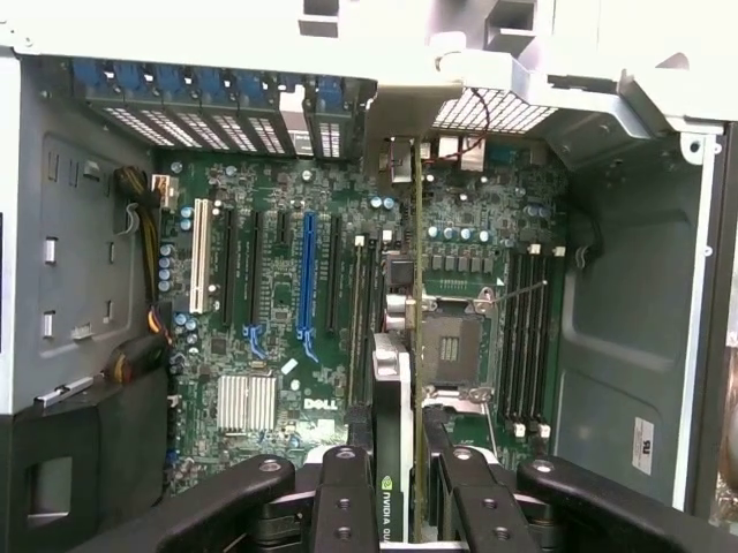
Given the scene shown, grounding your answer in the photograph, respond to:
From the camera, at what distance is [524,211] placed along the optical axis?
36.9cm

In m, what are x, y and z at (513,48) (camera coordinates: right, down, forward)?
(0.115, -0.184, 0.355)

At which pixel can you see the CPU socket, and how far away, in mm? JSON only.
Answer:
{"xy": [452, 334], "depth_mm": 368}

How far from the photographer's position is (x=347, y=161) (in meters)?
0.36

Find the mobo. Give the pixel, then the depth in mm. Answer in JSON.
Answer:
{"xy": [276, 300], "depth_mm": 361}

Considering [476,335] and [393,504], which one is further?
[476,335]

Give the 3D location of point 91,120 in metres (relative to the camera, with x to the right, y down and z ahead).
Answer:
(-0.162, -0.095, 0.264)

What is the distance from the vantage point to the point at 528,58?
1.263 feet

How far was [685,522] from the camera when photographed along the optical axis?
7.9 cm

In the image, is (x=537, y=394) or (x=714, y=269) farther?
(x=537, y=394)

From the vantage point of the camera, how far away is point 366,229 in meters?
0.36

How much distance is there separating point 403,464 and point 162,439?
0.873ft

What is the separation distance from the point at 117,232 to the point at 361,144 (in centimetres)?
17.6

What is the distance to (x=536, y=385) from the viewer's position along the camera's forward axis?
37.3cm

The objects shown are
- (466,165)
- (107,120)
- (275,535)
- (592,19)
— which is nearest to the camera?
(275,535)

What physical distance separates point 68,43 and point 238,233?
174mm

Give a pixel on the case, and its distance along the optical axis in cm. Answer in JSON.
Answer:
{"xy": [623, 288], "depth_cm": 29.7}

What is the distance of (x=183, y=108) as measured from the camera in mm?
253

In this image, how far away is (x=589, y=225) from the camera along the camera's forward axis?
1.122 feet

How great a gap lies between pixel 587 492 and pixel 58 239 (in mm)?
266
